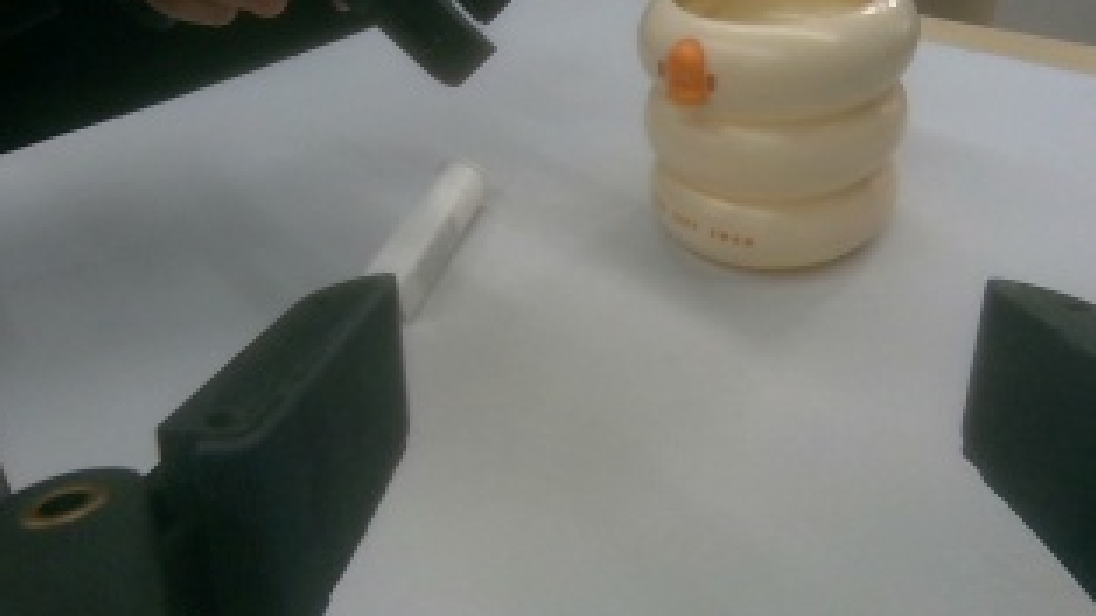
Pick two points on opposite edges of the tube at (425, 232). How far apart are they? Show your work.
True size: about 2.6 cm
Edge pixels: (403, 217), (454, 253)
Apparent size = sqrt((454 - 403)^2 + (253 - 217)^2) = 62 px
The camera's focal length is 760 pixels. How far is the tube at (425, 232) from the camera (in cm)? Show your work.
Distance from the camera = focal length * true size / apparent size = 760 * 2.6 / 62 = 31.9 cm
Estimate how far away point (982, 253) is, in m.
0.302
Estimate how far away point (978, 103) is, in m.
0.403
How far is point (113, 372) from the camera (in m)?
0.292
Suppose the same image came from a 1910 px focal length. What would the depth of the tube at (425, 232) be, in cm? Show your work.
Distance from the camera = focal length * true size / apparent size = 1910 * 2.6 / 62 = 80.1 cm
